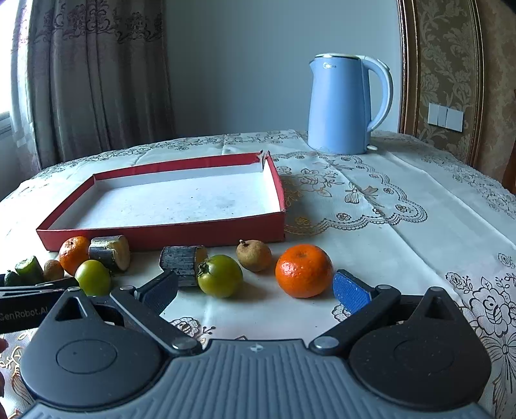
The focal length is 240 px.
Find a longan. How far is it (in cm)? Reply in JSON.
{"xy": [254, 255], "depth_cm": 19.7}
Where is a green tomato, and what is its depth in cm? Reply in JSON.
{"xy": [220, 276], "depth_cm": 16.9}
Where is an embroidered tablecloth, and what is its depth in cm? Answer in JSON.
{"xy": [403, 232], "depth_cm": 24.2}
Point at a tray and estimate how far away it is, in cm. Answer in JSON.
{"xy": [161, 234], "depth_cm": 21.8}
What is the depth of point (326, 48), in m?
0.89
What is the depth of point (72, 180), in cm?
44.9
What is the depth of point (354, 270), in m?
0.20
